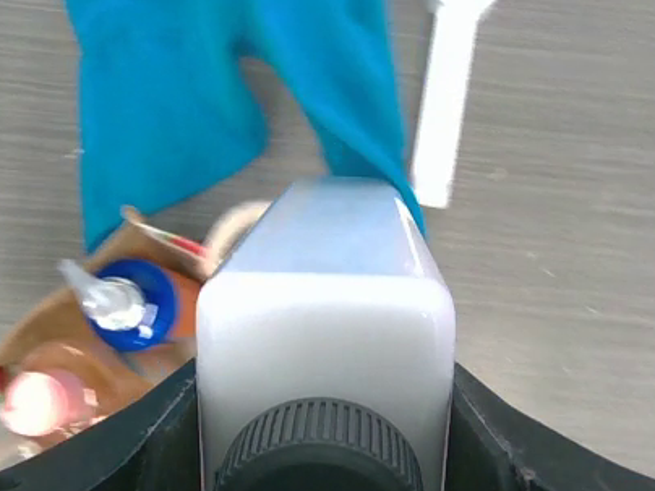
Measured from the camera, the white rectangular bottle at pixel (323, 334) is 11 cm away.
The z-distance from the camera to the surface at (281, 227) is 15 cm.
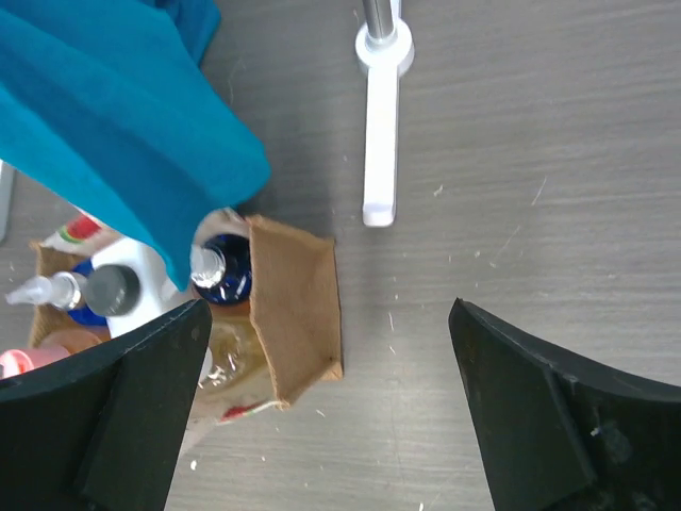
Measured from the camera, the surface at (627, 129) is 38 cm away.
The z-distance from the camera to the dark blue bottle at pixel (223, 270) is 28 cm.
